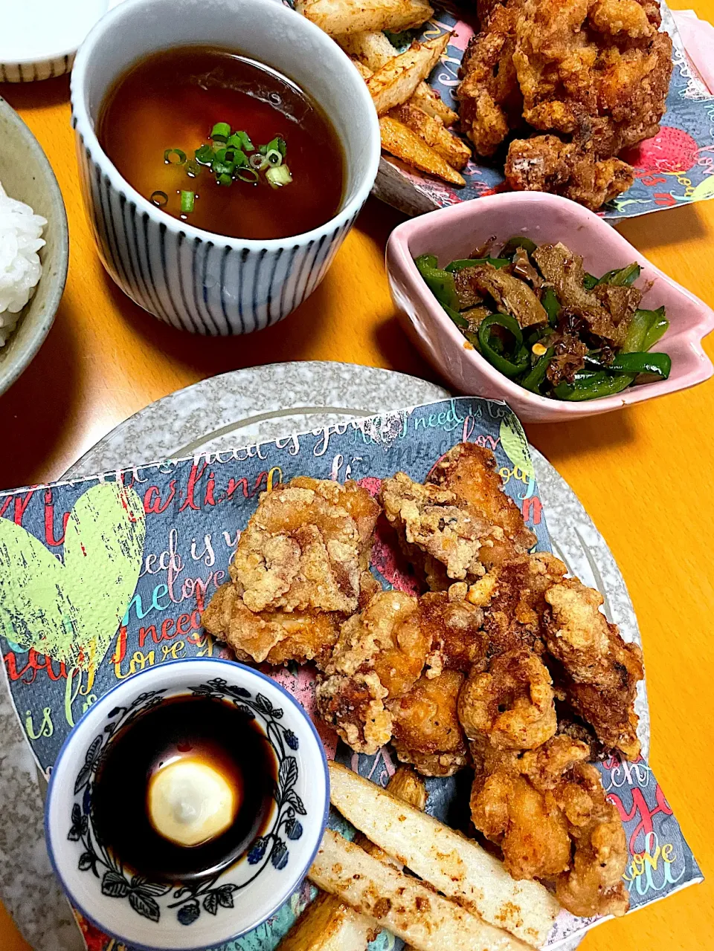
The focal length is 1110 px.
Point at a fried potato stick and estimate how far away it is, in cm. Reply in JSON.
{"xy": [415, 150], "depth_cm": 40.7}
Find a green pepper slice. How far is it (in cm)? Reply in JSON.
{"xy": [592, 386], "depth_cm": 39.5}
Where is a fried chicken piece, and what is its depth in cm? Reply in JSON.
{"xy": [553, 822], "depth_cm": 31.8}
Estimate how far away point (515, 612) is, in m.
0.34
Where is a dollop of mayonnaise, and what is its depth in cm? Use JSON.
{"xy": [190, 802], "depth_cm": 31.6}
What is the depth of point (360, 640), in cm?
32.3
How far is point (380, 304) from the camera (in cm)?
41.5
